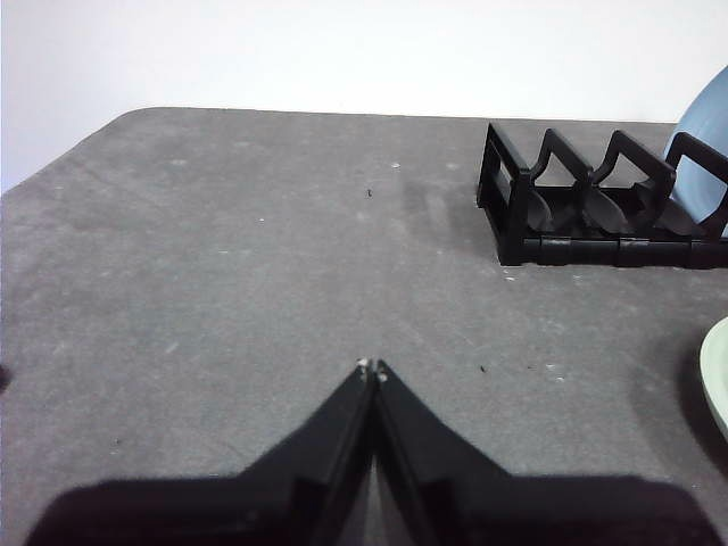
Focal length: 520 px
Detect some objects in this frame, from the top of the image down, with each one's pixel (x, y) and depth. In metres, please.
1. blue plate: [696, 190], 0.471 m
2. black dish rack: [582, 221], 0.421 m

